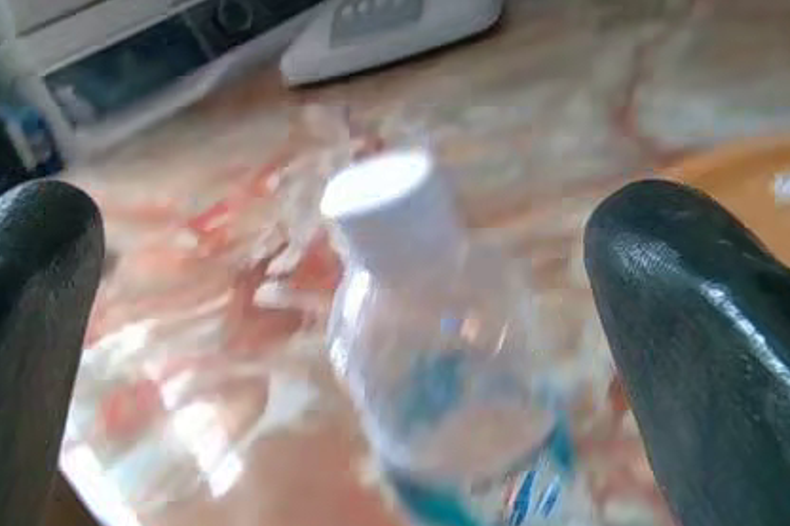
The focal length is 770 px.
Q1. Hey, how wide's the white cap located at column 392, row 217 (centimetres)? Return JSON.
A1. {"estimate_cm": 3.0}

